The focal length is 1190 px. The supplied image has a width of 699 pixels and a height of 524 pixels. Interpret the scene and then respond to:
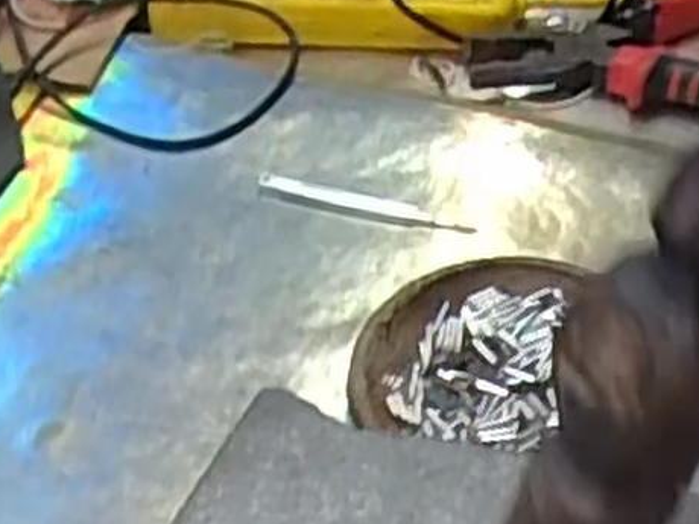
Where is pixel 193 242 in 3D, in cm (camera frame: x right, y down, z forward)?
(-6.3, -0.8, 48.0)

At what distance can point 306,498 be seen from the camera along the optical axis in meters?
0.325

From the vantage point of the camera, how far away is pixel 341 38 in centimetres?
58.7

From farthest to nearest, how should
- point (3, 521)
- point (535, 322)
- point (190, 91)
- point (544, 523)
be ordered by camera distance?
point (190, 91), point (535, 322), point (3, 521), point (544, 523)

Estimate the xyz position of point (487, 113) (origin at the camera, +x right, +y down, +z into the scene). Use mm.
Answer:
(60, -65, 536)

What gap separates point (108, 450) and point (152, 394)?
2.9cm

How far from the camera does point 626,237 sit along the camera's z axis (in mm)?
480

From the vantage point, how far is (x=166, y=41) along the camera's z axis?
0.586 meters

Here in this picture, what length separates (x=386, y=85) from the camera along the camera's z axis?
565 mm

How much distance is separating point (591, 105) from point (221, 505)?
12.02 inches

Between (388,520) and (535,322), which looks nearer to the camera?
(388,520)

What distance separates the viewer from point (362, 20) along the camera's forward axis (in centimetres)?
58.2

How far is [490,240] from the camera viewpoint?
0.468 metres

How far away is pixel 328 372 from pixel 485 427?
0.204 ft

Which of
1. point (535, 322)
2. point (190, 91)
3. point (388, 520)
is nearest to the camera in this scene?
point (388, 520)

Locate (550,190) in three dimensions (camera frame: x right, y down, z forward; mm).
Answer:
(82, -29, 495)

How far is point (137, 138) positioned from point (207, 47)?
8.6 cm

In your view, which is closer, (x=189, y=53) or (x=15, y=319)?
(x=15, y=319)

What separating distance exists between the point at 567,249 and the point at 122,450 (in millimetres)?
191

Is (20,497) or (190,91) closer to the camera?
(20,497)

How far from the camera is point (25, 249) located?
476mm

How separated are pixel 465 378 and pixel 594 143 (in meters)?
0.152

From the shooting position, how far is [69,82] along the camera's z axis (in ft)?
1.778
